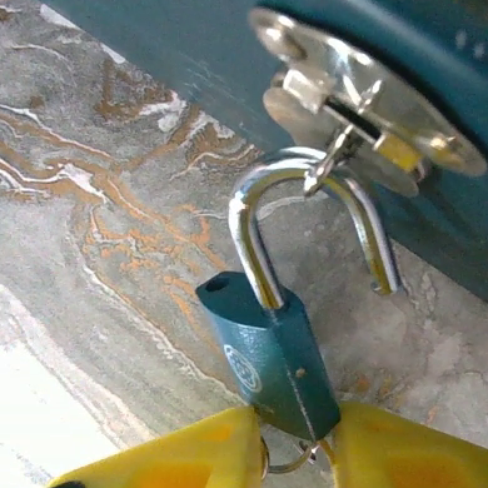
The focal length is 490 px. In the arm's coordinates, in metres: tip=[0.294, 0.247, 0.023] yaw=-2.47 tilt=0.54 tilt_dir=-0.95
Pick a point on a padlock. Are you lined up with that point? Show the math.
Padlock: pixel (258, 318)
Where the gripper would land: (297, 429)
Offset right in the picture: about -0.007 m
Offset up in the picture: about 0.022 m
Picture right, in the arm's axes = (cos(yaw), sin(yaw)) = (cos(-2.47), sin(-2.47)) = (-0.783, -0.622)
Picture up, in the arm's axes = (-sin(yaw), cos(yaw)) = (0.622, -0.783)
Move = offset right * picture right + offset up * picture up = -0.007 * (-0.783, -0.622) + 0.022 * (0.622, -0.783) = (0.019, -0.013) m
Goal = tip + move = (0.294, 0.247) + (0.019, -0.013) = (0.313, 0.234) m
Distance to move = sqrt(0.019^2 + (-0.013)^2) = 0.023 m
Lined up (within 0.02 m)? 0.023 >= 0.02, so no
